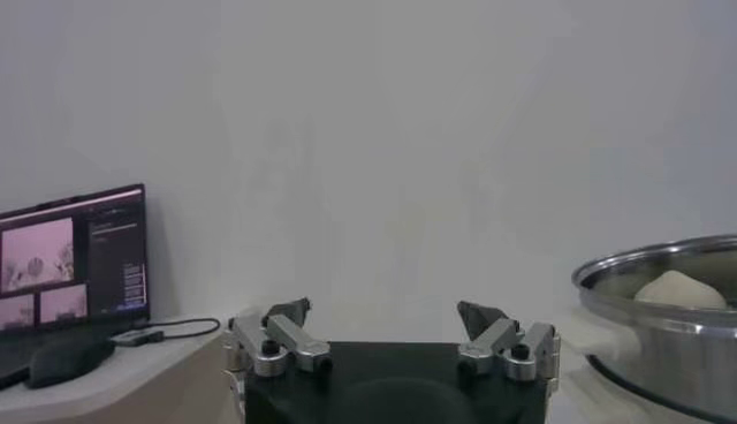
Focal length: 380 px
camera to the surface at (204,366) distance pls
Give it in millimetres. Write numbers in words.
Seven hundred millimetres
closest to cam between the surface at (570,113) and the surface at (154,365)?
The surface at (154,365)
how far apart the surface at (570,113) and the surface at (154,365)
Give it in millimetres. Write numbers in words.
Six hundred eighty-nine millimetres
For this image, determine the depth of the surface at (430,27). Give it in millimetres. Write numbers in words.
Six hundred fifty-four millimetres
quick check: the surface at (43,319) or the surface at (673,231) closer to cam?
The surface at (673,231)
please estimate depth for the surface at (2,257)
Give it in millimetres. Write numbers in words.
Seven hundred twenty-five millimetres
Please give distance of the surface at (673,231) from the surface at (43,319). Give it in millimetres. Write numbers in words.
One thousand ninety-eight millimetres
